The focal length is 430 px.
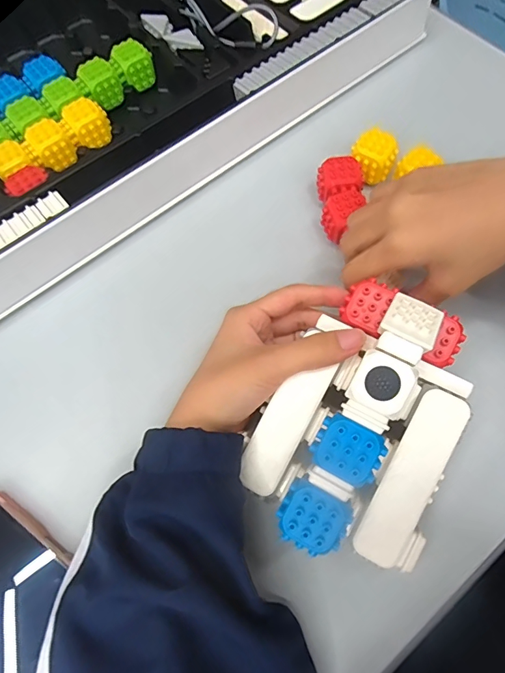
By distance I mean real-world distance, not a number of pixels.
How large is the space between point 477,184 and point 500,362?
14.2cm

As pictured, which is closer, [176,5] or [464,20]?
[176,5]

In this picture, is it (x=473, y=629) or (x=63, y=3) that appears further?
(x=63, y=3)

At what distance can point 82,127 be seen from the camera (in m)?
0.39

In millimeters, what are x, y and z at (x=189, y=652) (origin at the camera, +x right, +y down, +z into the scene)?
(-32, 160, 210)

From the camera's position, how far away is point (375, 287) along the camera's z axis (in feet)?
0.88

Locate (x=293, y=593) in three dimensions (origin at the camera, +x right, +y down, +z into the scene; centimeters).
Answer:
(2.7, 16.6, 26.7)

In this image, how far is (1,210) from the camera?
34.3 cm

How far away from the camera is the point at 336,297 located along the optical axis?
29.5 cm

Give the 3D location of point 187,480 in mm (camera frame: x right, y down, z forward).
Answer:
(-35, 80, 232)

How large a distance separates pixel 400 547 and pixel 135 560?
150mm

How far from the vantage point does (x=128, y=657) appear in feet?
0.67

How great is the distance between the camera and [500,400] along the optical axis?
0.31m

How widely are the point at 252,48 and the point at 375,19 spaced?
12.1 centimetres

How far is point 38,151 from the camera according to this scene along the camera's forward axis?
0.38 m

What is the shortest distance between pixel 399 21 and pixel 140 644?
0.55 m

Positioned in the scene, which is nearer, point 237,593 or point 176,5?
point 237,593

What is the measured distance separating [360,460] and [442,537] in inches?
4.64

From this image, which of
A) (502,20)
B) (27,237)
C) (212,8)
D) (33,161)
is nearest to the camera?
(27,237)

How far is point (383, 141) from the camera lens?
365 millimetres

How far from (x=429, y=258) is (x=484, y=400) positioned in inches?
4.93

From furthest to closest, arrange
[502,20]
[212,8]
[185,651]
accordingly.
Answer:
[502,20], [212,8], [185,651]

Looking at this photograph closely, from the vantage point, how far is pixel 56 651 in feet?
0.73
